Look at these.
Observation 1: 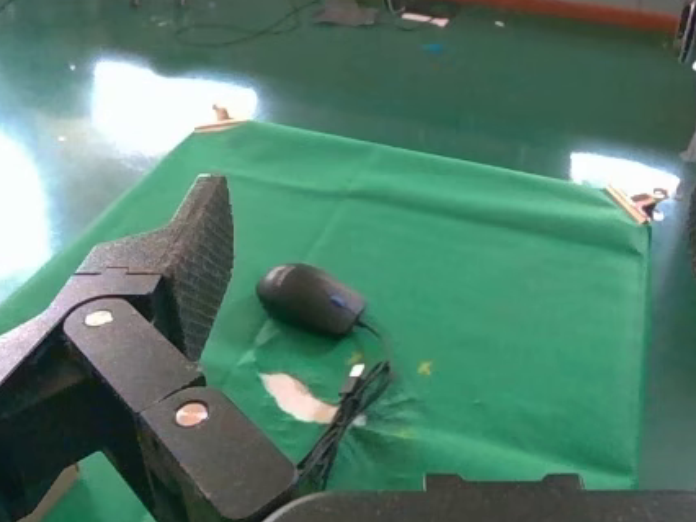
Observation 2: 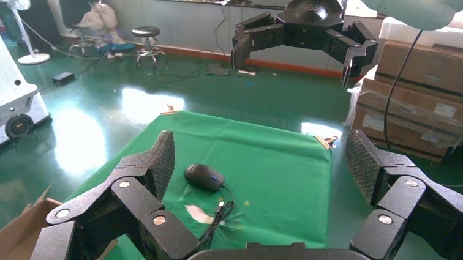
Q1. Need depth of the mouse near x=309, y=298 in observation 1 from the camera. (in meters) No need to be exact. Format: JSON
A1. {"estimate_m": 0.67}

